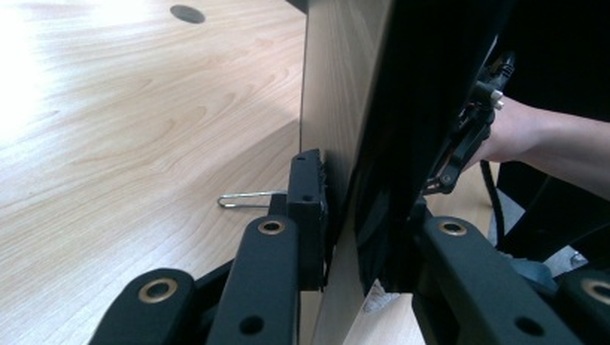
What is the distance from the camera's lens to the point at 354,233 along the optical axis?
0.247 feet

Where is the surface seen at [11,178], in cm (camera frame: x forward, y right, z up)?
(23.0, -21.0, -0.4)

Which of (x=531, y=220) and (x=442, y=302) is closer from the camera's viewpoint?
(x=442, y=302)

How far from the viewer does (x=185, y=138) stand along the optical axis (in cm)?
31.6

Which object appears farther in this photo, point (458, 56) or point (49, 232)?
point (49, 232)

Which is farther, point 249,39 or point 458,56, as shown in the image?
point 249,39

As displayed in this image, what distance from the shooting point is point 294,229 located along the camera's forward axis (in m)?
0.07

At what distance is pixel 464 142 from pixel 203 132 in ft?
0.79

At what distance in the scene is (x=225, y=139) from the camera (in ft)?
1.10

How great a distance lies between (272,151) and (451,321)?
29.5 centimetres

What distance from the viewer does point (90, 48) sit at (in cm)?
34.7

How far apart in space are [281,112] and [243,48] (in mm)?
136

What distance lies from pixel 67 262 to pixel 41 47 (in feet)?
0.79

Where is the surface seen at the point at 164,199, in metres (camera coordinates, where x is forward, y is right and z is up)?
(0.265, -0.115, -0.022)

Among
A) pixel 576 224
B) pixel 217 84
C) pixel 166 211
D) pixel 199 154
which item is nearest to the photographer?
pixel 166 211

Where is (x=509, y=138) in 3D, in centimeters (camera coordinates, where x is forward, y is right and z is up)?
(27.8, 17.8, 3.0)

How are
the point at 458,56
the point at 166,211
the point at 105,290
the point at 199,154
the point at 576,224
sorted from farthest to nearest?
the point at 576,224, the point at 199,154, the point at 166,211, the point at 105,290, the point at 458,56

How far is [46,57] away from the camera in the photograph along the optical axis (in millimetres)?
315

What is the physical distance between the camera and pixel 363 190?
0.222ft

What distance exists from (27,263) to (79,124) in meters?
0.13

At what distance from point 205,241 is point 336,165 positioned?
196 mm

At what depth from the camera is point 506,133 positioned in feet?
0.91

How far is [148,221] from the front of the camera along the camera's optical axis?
248mm
